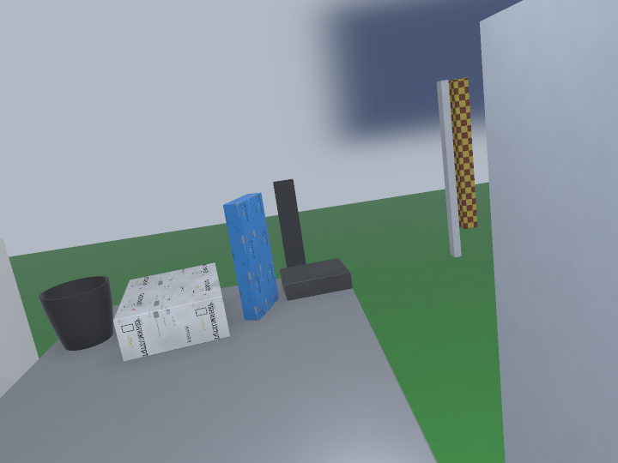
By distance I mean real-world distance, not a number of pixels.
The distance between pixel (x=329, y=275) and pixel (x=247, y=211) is 20.6cm.
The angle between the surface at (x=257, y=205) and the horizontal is 90°.
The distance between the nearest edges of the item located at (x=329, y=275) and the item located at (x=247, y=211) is 1.4cm.
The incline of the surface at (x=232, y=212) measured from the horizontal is 90°.
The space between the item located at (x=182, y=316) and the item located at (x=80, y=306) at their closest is 2.1cm.
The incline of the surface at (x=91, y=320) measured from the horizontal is 81°.
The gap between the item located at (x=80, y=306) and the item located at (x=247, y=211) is 22.6cm.
